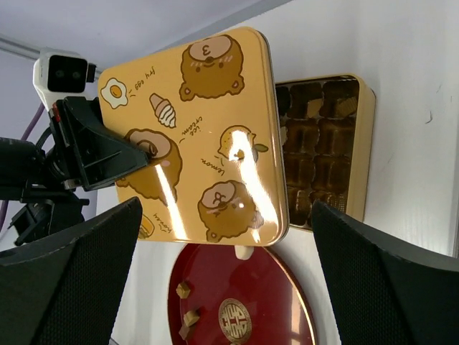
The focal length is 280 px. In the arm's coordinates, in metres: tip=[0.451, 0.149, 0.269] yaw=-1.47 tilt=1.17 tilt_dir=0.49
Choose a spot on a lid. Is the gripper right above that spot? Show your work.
Lid: at (195, 103)
Going straight down, the gripper lands at: (367, 210)
Gap right in the image ≈ -0.071 m
Gap up in the image ≈ 0.087 m
Image right, in the arm's axes = (cos(yaw), sin(yaw)) = (cos(-1.47), sin(-1.47)) = (0.101, -0.995)
Image up, in the arm's axes = (-sin(yaw), cos(yaw)) = (0.995, 0.101)
Move = gap right × image right + gap up × image up = -0.071 × (0.101, -0.995) + 0.087 × (0.995, 0.101) = (0.079, 0.079) m
Target = tip + move = (0.451, 0.149) + (0.079, 0.079) = (0.530, 0.228) m
Distance to move = √(0.079² + 0.079²) = 0.112 m
Lined up (within 0.02 m)? 0.112 ≥ 0.02, so no
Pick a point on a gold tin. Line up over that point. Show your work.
Gold tin: at (325, 111)
Going straight down, the gripper lands at: (367, 210)
Gap right in the image ≈ -0.029 m
Gap up in the image ≈ 0.119 m
Image right, in the arm's axes = (cos(yaw), sin(yaw)) = (cos(-1.47), sin(-1.47)) = (0.101, -0.995)
Image up, in the arm's axes = (-sin(yaw), cos(yaw)) = (0.995, 0.101)
Move = gap right × image right + gap up × image up = -0.029 × (0.101, -0.995) + 0.119 × (0.995, 0.101) = (0.115, 0.041) m
Target = tip + move = (0.451, 0.149) + (0.115, 0.041) = (0.566, 0.190) m
Distance to move = √(0.115² + 0.041²) = 0.122 m
Lined up already (within 0.02 m)? 0.122 ≥ 0.02, so no
